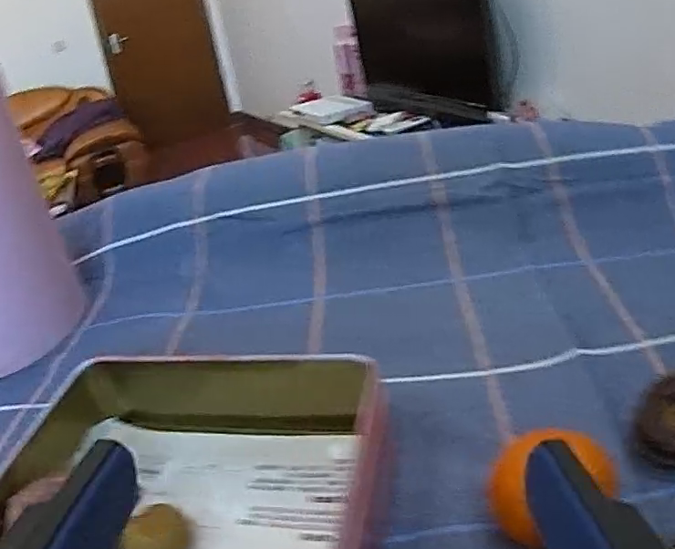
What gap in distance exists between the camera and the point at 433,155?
405 mm

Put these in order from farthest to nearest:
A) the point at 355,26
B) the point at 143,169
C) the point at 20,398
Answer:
1. the point at 143,169
2. the point at 355,26
3. the point at 20,398

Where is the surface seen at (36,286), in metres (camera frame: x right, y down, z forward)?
(-0.212, 0.007, 0.352)

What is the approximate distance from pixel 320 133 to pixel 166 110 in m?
2.418

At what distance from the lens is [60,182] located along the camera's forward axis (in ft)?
7.541

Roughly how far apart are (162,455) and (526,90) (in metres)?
1.652

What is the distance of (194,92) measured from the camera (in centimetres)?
412.9

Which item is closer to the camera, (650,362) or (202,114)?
(650,362)

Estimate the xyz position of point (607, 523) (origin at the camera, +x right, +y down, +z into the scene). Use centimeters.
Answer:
(4.5, 4.1, 7.8)

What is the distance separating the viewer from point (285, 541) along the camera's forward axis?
0.200 m

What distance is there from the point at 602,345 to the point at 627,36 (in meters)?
1.278

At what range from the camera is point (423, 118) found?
1.860 m

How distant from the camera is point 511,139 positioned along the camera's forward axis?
40.0 centimetres

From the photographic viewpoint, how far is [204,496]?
0.227 metres

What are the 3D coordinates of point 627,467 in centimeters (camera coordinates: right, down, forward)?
(12.0, 7.8, 19.9)

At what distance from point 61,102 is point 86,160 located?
812 millimetres

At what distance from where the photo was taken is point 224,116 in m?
4.314

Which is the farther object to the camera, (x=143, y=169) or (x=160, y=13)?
(x=160, y=13)

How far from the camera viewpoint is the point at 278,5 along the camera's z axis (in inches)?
116.96

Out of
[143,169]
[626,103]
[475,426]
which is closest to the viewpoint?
[475,426]

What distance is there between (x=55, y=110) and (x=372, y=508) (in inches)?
150.33

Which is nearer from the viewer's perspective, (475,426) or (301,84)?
(475,426)

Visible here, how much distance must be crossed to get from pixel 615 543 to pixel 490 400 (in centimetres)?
18.2
